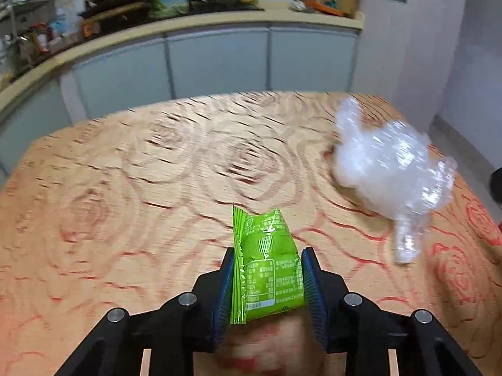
(1) Can I get the width of the packet in centimetres? Just the number.
Solution: 3.1
(2) I want to know how far the counter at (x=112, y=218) is from the camera. I need it in centimetres. Just the number.
Solution: 17.2
(3) If you measured straight from the packet at (x=268, y=265) to the counter with a ruler, what would you get in centimetres? Just the number.
Solution: 15.1
(4) From this vantage point, how far off is the packet in centimetres? Just the number.
Solution: 10.0
